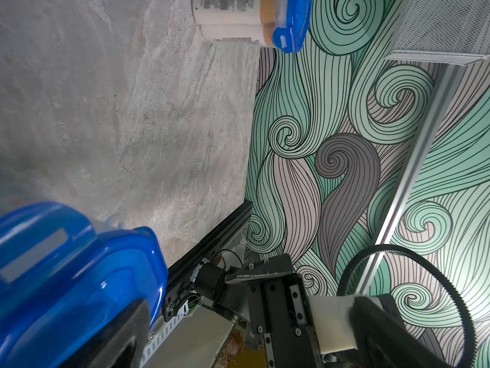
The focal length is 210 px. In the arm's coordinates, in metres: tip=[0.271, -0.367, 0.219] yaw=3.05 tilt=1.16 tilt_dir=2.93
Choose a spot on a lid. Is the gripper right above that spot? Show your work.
Lid: pixel (289, 35)
Spot straight below the gripper: (12, 194)
Gap right in the picture ≈ 0.245 m
Gap up in the picture ≈ 0.103 m
Picture right, in the arm's axes = (cos(yaw), sin(yaw)) = (cos(3.05), sin(3.05)) = (-0.996, 0.091)
Picture up, in the arm's axes = (-sin(yaw), cos(yaw)) = (-0.091, -0.996)
Move = gap right × picture right + gap up × picture up = 0.245 × (-0.996, 0.091) + 0.103 × (-0.091, -0.996) = (-0.253, -0.080) m
Goal = tip + move = (0.271, -0.367) + (-0.253, -0.080) = (0.018, -0.447) m
Distance to move = √((-0.253)² + (-0.080)²) = 0.265 m
Lined up (within 0.02 m)? 0.265 ≥ 0.02, so no
